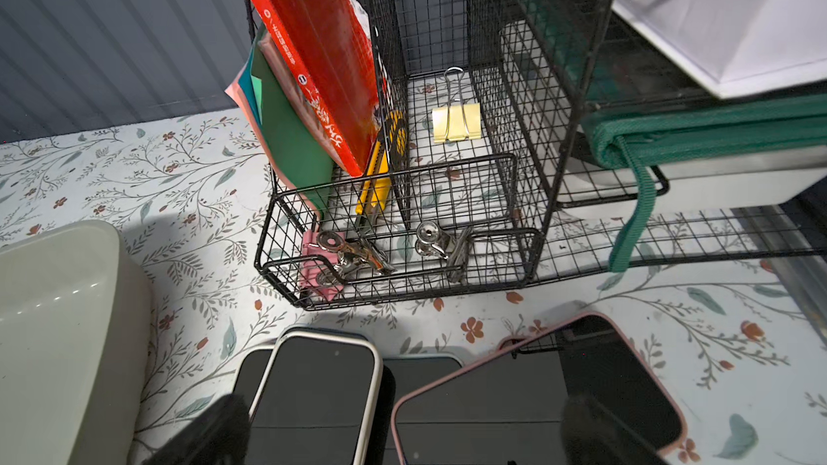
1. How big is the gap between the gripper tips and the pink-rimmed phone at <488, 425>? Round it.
approx. 14 centimetres
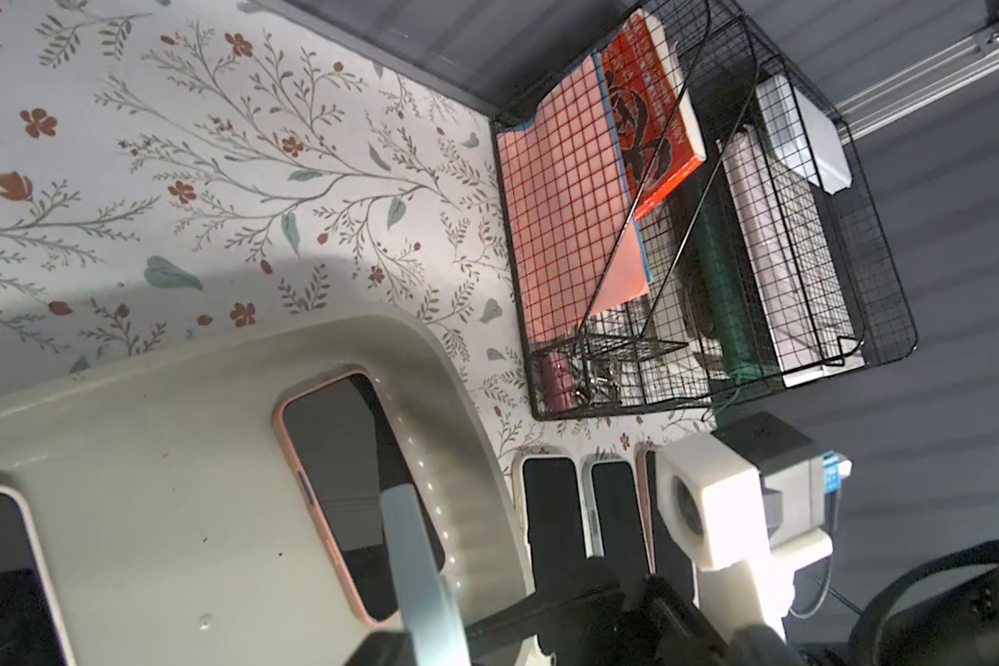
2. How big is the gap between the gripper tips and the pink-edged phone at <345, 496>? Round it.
approx. 34 centimetres
